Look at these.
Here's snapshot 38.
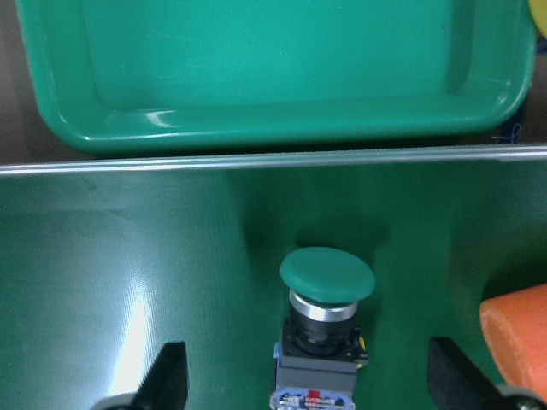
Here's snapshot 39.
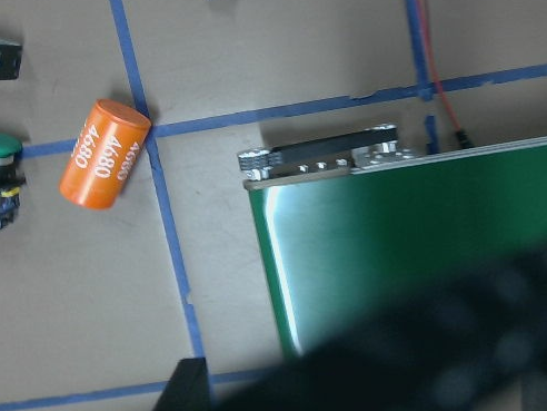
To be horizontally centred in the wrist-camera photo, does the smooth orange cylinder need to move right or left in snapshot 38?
left

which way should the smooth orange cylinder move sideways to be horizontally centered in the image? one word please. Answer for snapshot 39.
right

